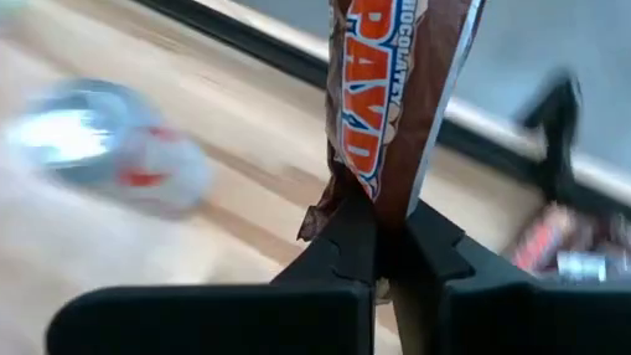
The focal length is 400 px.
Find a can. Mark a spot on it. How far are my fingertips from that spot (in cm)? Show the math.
Where the fingertips would meet: at (385, 200), depth ~ 10.9 cm
Can: at (92, 133), depth ~ 21.6 cm
Forward = object depth - fingertip depth = 21.6 - 10.9 = 10.7 cm
Right of the fingertips ~ -14.8 cm
Down from the fingertips ~ -1.7 cm
Total distance = sqrt(forward**2 + right**2 + down**2) = sqrt(10.7**2 + (-14.8)**2 + (-1.7)**2) = 18.3 cm
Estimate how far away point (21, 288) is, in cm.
30.8
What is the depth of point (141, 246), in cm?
31.6
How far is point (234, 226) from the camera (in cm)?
31.8
